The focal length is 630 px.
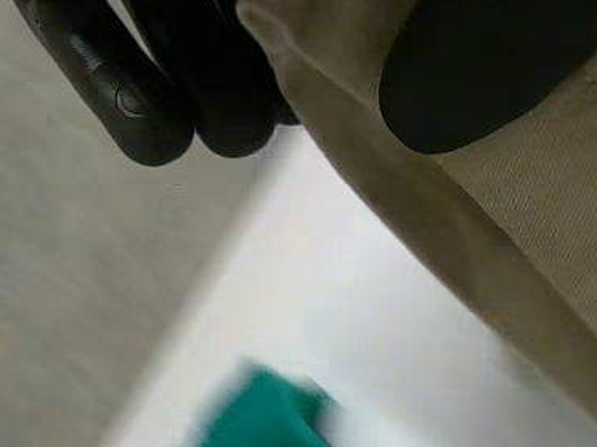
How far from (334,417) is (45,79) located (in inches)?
14.77

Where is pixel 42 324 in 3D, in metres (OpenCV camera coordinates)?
(-0.227, 0.089, 0.570)

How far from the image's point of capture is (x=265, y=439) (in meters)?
0.35

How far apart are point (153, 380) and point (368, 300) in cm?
29.1

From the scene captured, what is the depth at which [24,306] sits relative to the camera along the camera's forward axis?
562mm

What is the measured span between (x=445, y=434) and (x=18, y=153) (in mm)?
418

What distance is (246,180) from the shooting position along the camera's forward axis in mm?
632

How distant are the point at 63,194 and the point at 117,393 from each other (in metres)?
0.20

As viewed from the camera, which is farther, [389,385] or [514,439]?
[389,385]

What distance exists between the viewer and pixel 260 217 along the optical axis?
604 mm

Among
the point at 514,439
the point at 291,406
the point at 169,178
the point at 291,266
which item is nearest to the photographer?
the point at 514,439

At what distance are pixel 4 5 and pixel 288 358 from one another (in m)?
0.37

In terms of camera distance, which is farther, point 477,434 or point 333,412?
point 333,412

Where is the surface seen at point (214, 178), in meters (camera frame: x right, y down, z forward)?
(-0.082, -0.045, 0.617)

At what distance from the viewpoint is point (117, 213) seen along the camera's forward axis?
58.3 centimetres

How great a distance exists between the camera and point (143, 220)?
59.5 centimetres

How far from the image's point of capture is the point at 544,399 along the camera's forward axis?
27.9 centimetres

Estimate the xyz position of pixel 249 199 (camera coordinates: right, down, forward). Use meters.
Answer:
(-0.049, -0.025, 0.636)

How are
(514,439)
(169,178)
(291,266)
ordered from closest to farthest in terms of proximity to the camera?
(514,439), (291,266), (169,178)

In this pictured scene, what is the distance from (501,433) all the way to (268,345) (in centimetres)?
21.1

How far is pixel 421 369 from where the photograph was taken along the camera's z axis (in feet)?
1.11

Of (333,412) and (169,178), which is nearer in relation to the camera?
(333,412)

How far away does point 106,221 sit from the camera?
580 mm
